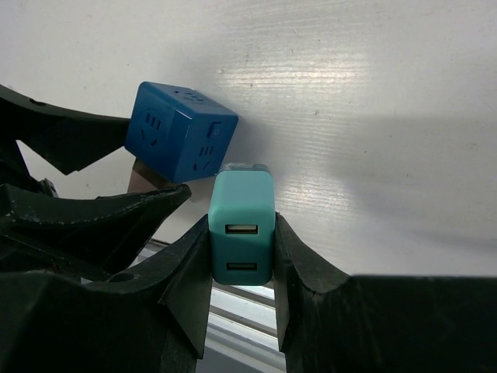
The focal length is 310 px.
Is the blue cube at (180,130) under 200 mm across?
Yep.
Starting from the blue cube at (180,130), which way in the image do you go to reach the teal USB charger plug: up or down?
Down.
